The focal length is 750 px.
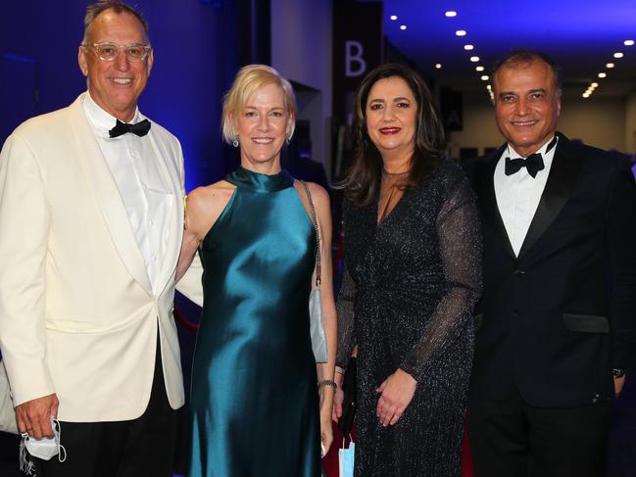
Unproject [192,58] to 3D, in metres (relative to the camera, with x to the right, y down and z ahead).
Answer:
(-1.54, -2.22, 9.28)

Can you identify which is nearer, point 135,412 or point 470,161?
point 135,412

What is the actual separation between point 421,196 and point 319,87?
10956 millimetres

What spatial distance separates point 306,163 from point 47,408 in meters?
7.54

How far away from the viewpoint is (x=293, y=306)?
2.52 meters

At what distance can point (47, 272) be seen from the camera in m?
2.30

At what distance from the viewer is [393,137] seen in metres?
2.56

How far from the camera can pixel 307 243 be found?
2555 mm

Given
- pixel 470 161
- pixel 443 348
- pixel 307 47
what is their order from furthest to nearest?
pixel 307 47
pixel 470 161
pixel 443 348

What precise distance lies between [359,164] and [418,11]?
12724 mm

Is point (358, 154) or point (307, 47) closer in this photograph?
point (358, 154)

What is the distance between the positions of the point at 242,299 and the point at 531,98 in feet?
4.17

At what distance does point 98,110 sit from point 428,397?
1.44 m

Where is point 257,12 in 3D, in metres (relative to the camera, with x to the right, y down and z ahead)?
(-0.82, -3.04, 10.14)

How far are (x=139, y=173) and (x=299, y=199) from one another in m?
0.54

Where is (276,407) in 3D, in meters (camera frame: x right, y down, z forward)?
(-0.14, 0.56, 2.49)

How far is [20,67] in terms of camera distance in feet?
18.5

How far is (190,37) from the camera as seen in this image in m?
9.18

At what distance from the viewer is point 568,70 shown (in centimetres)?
2291

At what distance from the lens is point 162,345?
245 cm

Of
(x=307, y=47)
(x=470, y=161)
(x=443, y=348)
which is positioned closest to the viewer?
(x=443, y=348)

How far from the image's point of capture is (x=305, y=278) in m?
2.55

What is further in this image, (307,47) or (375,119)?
(307,47)
